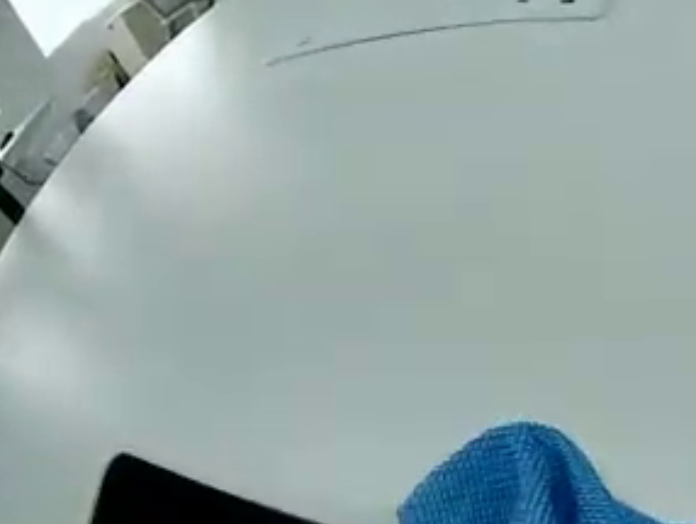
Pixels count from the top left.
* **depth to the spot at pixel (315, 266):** 23.0 centimetres
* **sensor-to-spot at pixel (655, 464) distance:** 11.6 centimetres
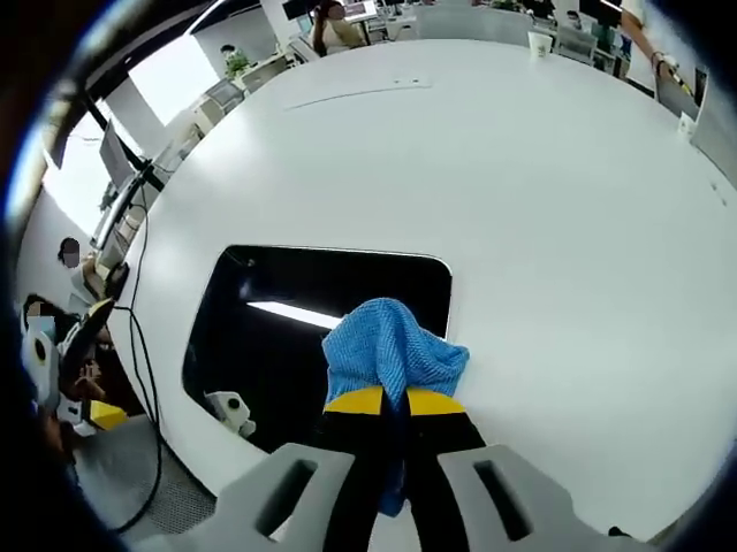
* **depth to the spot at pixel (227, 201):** 26.2 centimetres
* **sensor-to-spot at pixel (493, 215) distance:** 16.8 centimetres
